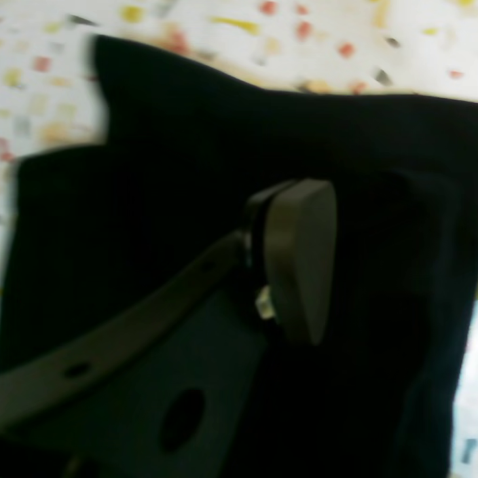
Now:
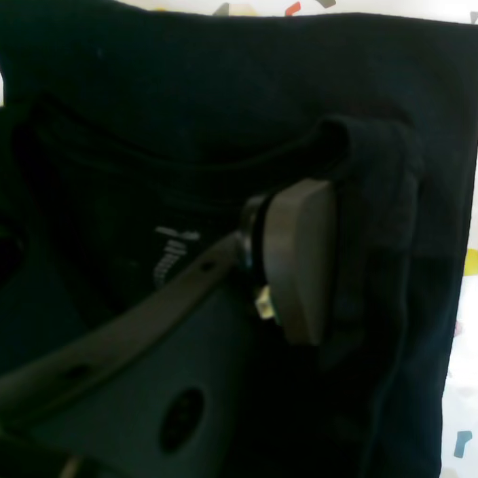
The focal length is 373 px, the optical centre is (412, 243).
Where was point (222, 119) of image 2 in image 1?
[298, 159]
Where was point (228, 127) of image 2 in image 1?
[302, 166]
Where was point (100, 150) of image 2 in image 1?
[197, 177]
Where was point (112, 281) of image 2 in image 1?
hidden
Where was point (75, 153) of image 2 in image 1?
[176, 178]
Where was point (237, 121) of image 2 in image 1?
[310, 162]
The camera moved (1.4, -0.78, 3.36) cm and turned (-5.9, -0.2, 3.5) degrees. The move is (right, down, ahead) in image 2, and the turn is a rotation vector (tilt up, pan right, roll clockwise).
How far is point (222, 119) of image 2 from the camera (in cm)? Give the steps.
Same point in image 1: (298, 159)
Lens distortion: small
Corrected for the turn = (298, 159) rotated by (5.9, 0.2, -3.5) degrees = (290, 125)
Shift in x = 290 - 222 = 68 px
Pixels from centre = 290 - 412 = -122 px
Depth = (focal length · move right - pixels from centre · move ahead) / shift = (373 · 1.4 - (-122) · 3.36) / 68 = (522.2 - (-409.92)) / 68 = 932.12 / 68 = 13.7 cm
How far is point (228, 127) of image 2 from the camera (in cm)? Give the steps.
Same point in image 1: (302, 166)
Lens distortion: small
Corrected for the turn = (302, 166) rotated by (5.9, 0.2, -3.5) degrees = (295, 132)
Shift in x = 295 - 228 = 67 px
Pixels from centre = 295 - 412 = -117 px
Depth = (focal length · move right - pixels from centre · move ahead) / shift = (373 · 1.4 - (-117) · 3.36) / 67 = (522.2 - (-393.12)) / 67 = 915.32 / 67 = 13.7 cm
